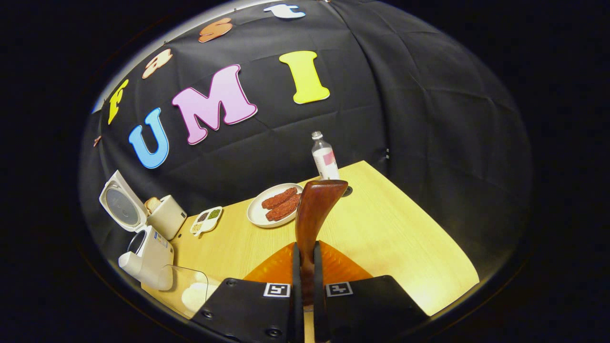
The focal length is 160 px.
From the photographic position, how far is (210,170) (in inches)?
24.05

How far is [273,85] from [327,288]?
66.7 centimetres

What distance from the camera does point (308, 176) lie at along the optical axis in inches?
27.70

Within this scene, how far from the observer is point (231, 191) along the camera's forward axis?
0.675 m

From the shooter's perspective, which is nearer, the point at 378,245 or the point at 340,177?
the point at 378,245

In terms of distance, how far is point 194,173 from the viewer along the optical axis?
0.601 m

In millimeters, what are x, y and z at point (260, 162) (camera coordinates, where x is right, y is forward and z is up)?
(-193, 638, 59)

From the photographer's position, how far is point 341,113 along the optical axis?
1.973ft

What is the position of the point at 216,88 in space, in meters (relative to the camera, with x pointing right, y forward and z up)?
(-0.372, 0.460, 0.407)

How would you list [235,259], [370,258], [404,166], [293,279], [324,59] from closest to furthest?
[293,279] < [370,258] < [235,259] < [324,59] < [404,166]

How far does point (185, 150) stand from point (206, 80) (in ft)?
1.227

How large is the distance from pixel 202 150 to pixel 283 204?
1.542ft

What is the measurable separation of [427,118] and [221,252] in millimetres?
898

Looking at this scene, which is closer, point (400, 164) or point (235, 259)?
point (235, 259)

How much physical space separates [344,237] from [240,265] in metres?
0.258

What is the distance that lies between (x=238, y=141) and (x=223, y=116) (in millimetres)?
142

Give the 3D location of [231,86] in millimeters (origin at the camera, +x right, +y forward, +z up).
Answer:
(-304, 473, 405)

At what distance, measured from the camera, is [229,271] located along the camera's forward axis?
0.269 m

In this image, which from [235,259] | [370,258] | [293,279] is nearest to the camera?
[293,279]

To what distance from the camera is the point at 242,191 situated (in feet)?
2.246

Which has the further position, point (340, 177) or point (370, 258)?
point (340, 177)

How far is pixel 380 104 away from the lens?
1.992ft

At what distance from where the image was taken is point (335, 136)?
0.644 metres
